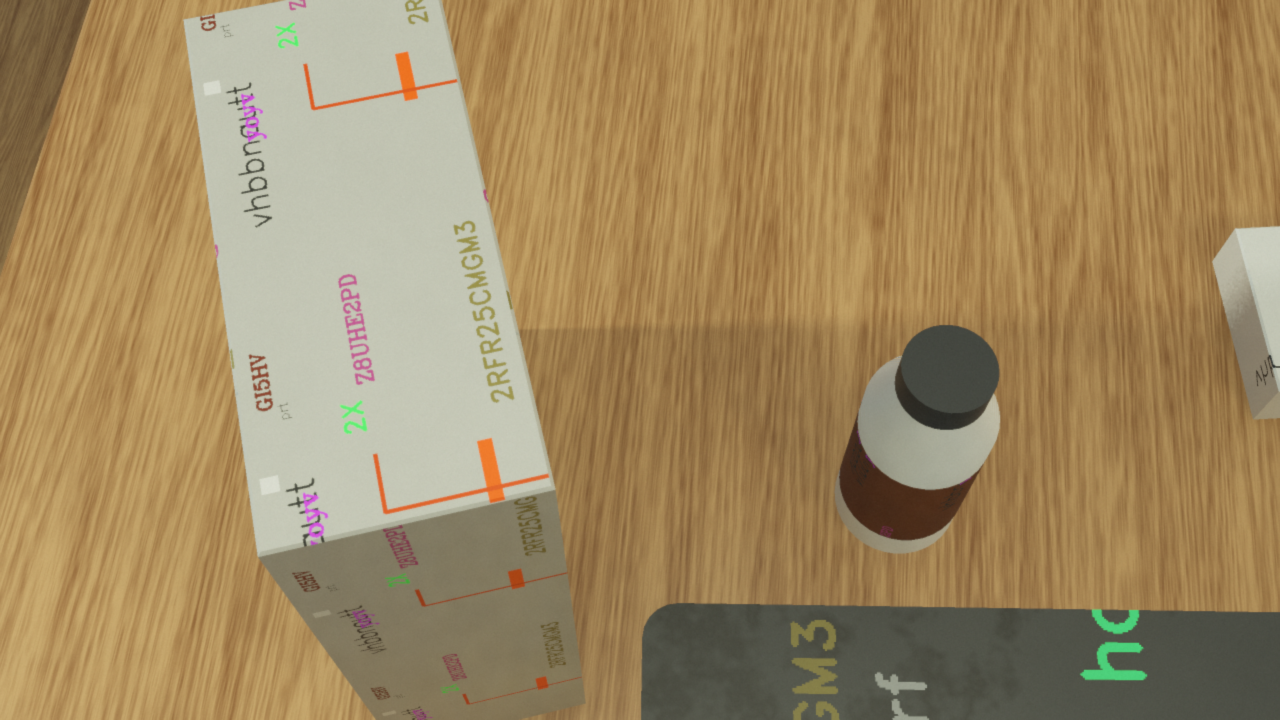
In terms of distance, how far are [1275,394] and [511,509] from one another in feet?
1.106

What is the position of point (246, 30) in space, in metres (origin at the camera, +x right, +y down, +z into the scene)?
(-0.102, -0.085, 0.390)

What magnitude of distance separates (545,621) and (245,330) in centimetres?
12.7

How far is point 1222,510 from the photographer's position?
55.6cm

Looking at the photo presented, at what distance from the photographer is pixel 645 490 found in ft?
1.836

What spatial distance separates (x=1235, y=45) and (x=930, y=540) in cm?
27.3

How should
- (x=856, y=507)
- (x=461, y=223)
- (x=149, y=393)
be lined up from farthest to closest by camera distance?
(x=149, y=393) → (x=856, y=507) → (x=461, y=223)

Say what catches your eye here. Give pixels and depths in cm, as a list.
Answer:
- box [381, 360]: 34.9 cm

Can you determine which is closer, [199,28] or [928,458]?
[199,28]

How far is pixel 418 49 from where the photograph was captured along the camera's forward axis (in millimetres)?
387

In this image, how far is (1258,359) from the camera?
56.4 centimetres

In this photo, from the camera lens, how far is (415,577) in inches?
14.38

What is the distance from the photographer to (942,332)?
1.523 feet

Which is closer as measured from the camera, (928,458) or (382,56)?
(382,56)

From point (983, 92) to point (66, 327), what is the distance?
38.7 cm

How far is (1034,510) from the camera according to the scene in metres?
0.556

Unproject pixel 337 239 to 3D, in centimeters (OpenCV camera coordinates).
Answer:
(-7.3, -2.9, 36.3)

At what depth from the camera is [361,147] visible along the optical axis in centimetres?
37.4
